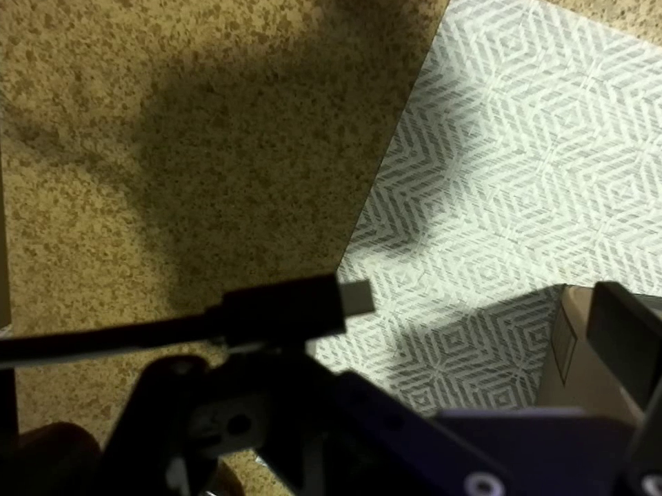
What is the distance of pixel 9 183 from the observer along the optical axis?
1.601 feet

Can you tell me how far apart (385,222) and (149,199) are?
0.696 feet

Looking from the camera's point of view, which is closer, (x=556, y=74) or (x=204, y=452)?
(x=204, y=452)

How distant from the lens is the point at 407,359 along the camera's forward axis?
453mm

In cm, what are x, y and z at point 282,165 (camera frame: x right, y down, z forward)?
(-4.0, -6.9, 42.6)

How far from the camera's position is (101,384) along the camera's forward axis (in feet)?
1.751

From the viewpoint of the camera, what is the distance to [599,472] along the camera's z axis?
79 millimetres

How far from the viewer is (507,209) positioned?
0.398 metres

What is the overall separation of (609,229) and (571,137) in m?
0.079

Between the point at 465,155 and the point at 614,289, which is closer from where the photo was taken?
the point at 614,289

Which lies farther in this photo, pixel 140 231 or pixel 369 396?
pixel 140 231

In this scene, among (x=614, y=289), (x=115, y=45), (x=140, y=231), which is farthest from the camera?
(x=140, y=231)

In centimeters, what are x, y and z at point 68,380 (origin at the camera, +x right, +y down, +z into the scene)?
(-27.1, 13.8, 54.1)

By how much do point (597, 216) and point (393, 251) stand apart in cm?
16.3

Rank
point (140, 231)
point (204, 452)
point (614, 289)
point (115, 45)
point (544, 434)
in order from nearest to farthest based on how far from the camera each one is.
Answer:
point (544, 434), point (204, 452), point (614, 289), point (115, 45), point (140, 231)

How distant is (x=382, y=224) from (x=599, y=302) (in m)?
0.276

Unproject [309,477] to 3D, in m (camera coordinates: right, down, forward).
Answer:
(-0.004, 0.045, 0.100)

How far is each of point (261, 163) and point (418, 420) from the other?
0.366m

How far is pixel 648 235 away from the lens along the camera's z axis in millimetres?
380

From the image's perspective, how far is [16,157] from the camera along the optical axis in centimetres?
48.0

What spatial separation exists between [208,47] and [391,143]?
16.8cm

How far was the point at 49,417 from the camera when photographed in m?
0.559

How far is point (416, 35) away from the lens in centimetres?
37.9
